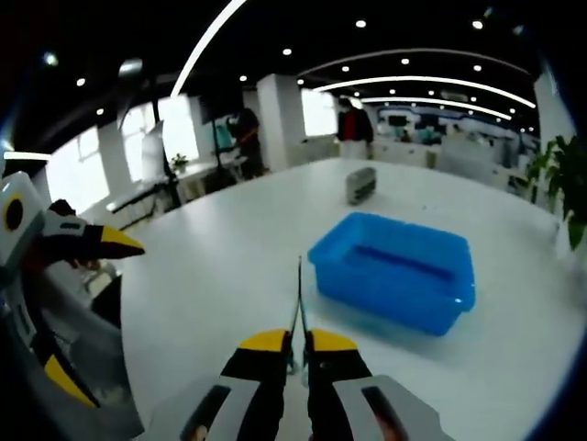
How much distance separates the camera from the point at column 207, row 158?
3.922 metres, roughly.
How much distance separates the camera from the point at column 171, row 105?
2.873 metres, roughly.
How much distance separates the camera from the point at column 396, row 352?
0.134 metres, roughly.
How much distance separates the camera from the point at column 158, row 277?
0.270 metres, roughly.
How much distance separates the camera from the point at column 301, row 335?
0.168 metres, roughly.
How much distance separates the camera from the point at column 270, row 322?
0.187 metres, roughly.
